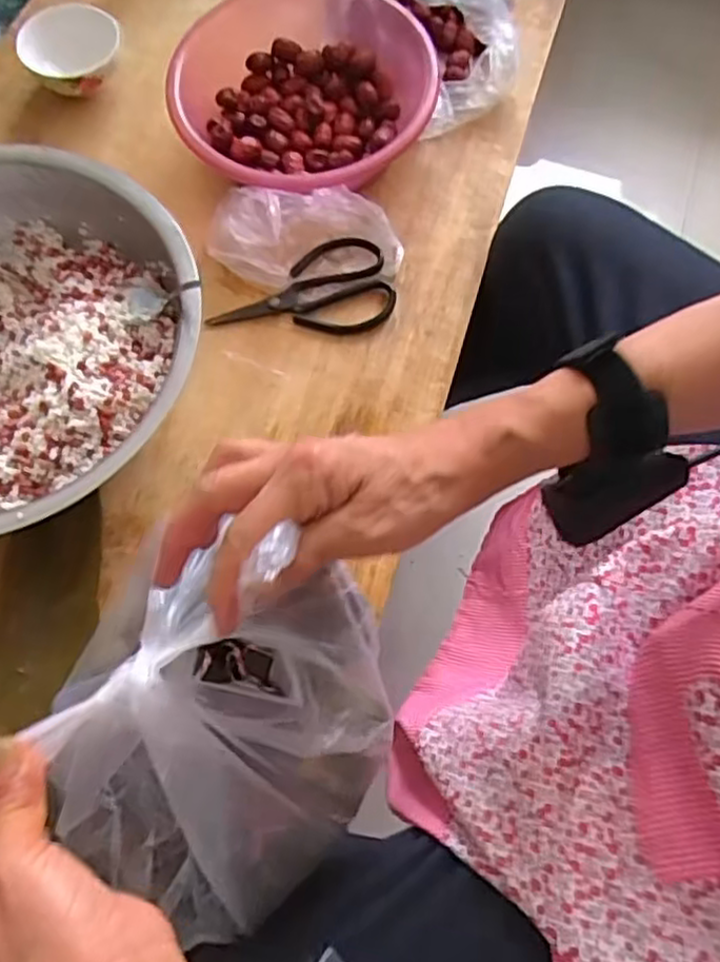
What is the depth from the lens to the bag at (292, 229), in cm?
61.8
